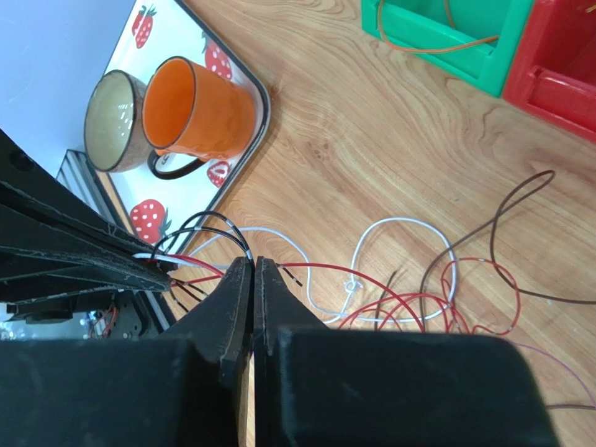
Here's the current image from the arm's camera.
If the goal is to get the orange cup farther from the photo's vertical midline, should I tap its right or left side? right
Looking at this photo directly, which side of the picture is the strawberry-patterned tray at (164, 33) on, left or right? left
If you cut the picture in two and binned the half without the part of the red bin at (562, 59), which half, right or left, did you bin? left
